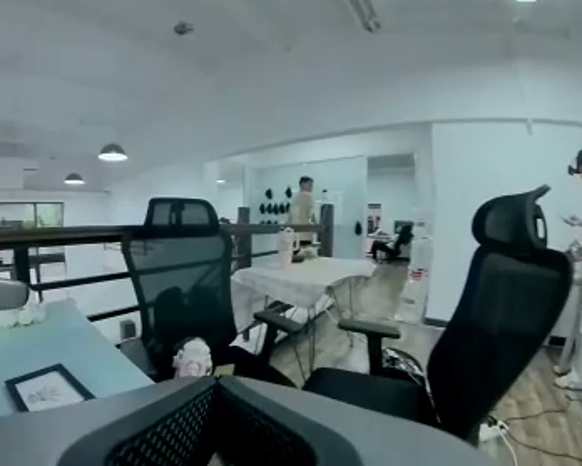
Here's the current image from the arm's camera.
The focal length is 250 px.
Euclidean the surface at (412, 84)–the surface at (440, 216):
1.4 metres
farther object (the surface at (89, 114) | the surface at (440, 216)):
the surface at (89, 114)
the surface at (81, 74)–the surface at (189, 96) distance:
1.9 metres
sensor-to-surface at (81, 74) distance:
2.6 metres
the surface at (412, 84) camera depth:
2.6 metres
